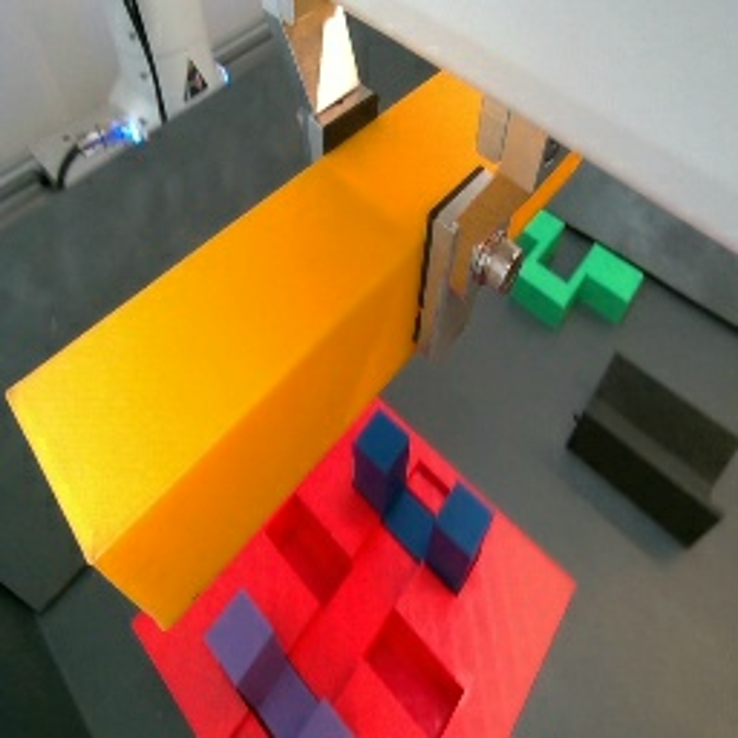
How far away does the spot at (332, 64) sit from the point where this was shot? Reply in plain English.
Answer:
Roughly 14.0 centimeters.
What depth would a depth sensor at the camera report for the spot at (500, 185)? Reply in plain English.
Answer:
Depth: 11.7 centimeters.
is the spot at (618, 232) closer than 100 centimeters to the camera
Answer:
yes
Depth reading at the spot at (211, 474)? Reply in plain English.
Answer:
I'd estimate 9.8 centimeters.
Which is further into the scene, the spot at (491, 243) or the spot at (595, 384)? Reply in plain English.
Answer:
The spot at (595, 384).
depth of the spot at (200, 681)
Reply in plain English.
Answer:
30.2 centimeters.
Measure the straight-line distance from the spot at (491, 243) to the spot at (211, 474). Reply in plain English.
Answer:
8.3 centimeters
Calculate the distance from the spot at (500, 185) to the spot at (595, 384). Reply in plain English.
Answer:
Best guess: 42.0 centimeters.
